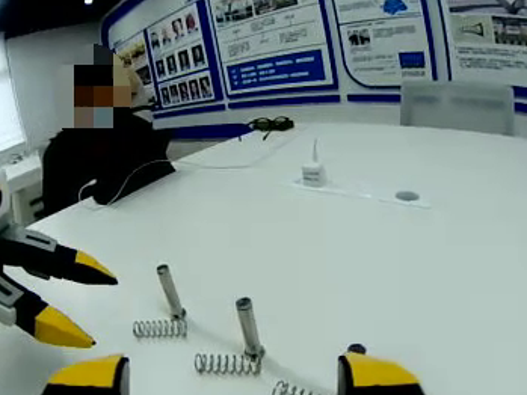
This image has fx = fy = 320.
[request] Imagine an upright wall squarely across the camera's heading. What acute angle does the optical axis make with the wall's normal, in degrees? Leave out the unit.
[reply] 21
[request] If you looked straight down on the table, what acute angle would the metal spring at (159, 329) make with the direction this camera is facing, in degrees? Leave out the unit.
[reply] 87
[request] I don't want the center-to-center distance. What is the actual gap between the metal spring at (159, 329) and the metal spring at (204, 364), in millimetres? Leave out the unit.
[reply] 40
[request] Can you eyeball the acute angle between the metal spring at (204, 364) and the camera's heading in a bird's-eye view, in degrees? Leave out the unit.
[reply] 83
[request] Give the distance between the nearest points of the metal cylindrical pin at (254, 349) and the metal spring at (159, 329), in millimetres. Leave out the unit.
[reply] 67
